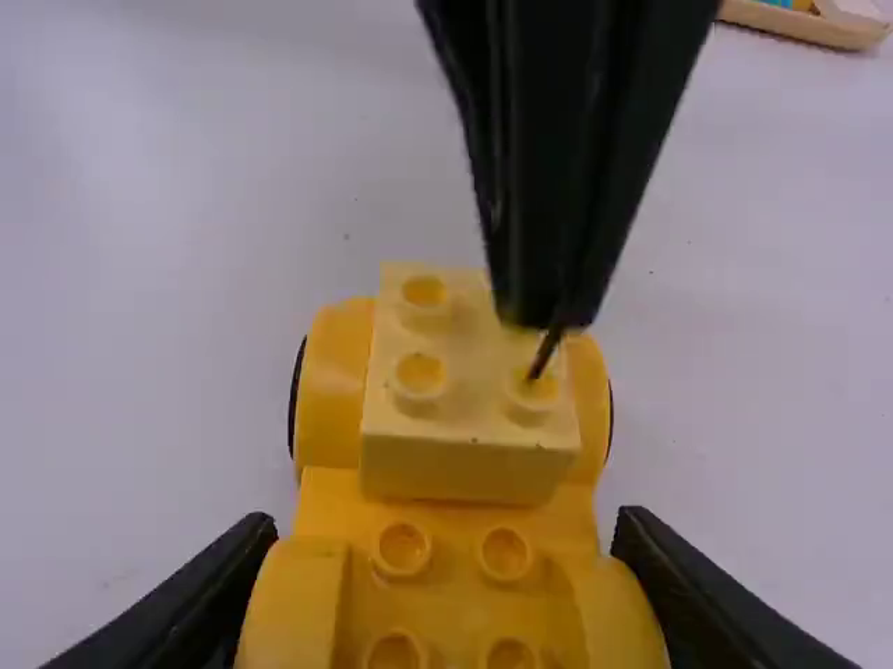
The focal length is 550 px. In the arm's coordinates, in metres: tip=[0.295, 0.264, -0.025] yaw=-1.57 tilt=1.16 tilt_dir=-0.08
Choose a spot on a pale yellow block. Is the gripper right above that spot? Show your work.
Pale yellow block: at (468, 452)
Where the gripper would land: (452, 541)
Gap right in the image ≈ -0.002 m
Gap up in the image ≈ 0.004 m
Image right, in the arm's axes = (cos(yaw), sin(yaw)) = (cos(-1.57), sin(-1.57)) = (0.001, -1.000)
Image up, in the arm's axes = (-sin(yaw), cos(yaw)) = (1.000, 0.001)
Move = gap right * image right + gap up * image up = -0.002 * (0.001, -1.000) + 0.004 * (1.000, 0.001) = (0.004, 0.002) m
Goal = tip + move = (0.295, 0.264) + (0.004, 0.002) = (0.299, 0.266) m
Length of the move = sqrt(0.004^2 + 0.002^2) = 0.004 m
Lined up (within 0.02 m)? 0.004 < 0.02, so yes
